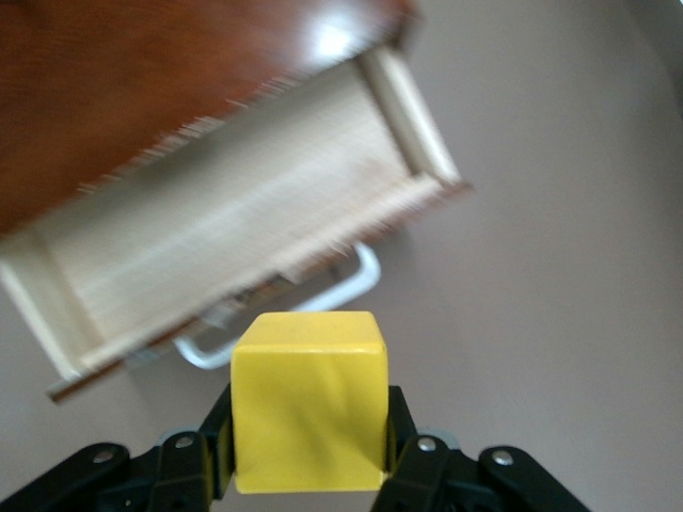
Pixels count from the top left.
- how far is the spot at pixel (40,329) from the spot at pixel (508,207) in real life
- About 463 mm.
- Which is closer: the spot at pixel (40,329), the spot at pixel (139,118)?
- The spot at pixel (139,118) is in front.
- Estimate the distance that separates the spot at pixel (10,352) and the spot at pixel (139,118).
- 383 mm or so.
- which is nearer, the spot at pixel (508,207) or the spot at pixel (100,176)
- The spot at pixel (100,176) is closest.
